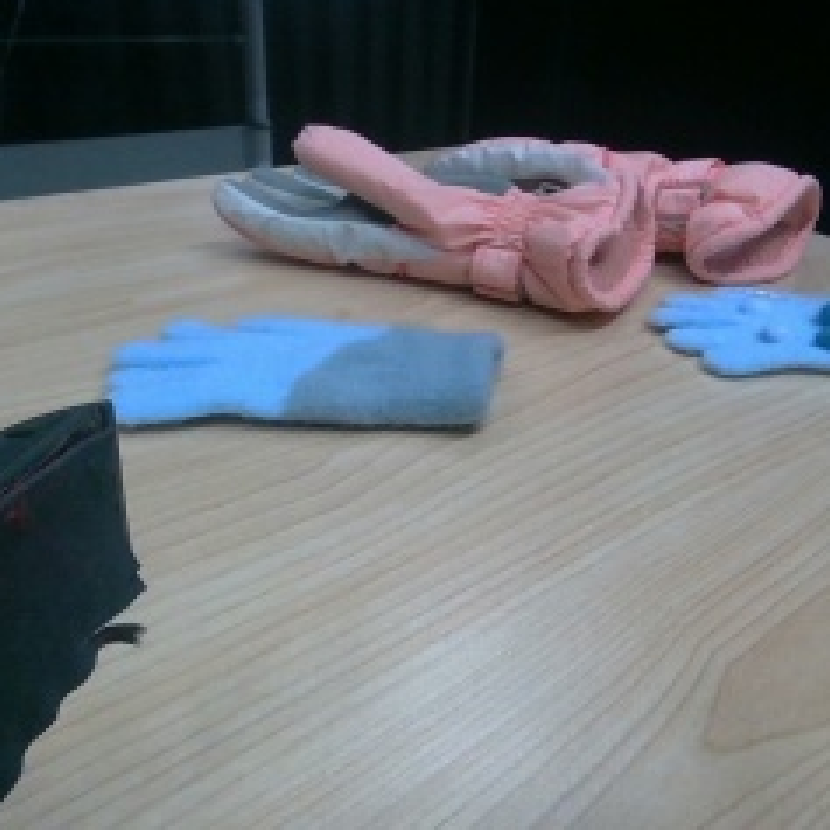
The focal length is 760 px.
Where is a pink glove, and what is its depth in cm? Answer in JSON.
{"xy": [551, 246], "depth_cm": 30.9}
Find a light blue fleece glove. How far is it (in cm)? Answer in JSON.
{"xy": [758, 330], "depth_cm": 31.6}
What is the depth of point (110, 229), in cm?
41.8
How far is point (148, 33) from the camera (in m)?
1.650
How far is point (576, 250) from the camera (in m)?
0.303
